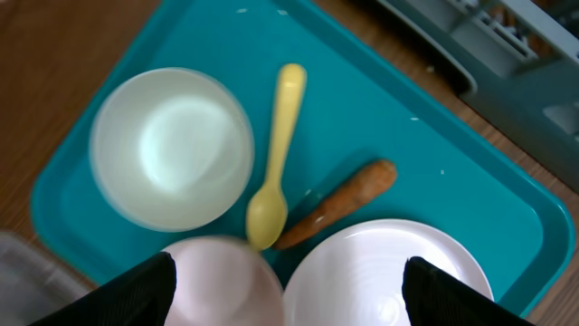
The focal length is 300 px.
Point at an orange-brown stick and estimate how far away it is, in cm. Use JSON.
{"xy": [373, 180], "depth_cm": 23.9}
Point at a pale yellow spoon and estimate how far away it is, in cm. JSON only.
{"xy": [268, 206], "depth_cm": 25.4}
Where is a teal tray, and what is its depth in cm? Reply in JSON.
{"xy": [371, 118], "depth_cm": 26.2}
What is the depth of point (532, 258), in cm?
27.0
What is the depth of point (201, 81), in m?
0.22
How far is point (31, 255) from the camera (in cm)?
26.7
